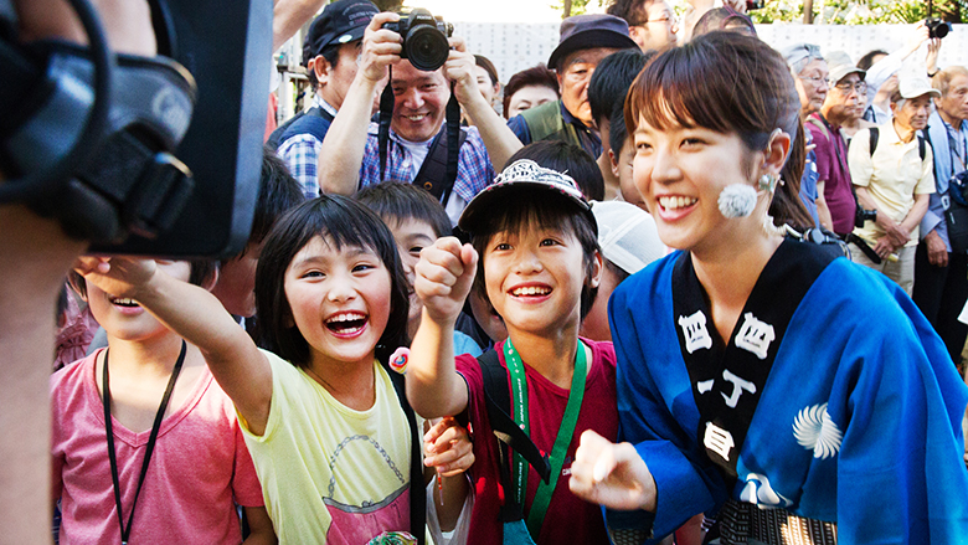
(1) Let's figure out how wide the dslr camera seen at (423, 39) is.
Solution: 132 millimetres
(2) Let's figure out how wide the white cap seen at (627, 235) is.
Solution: 161 millimetres
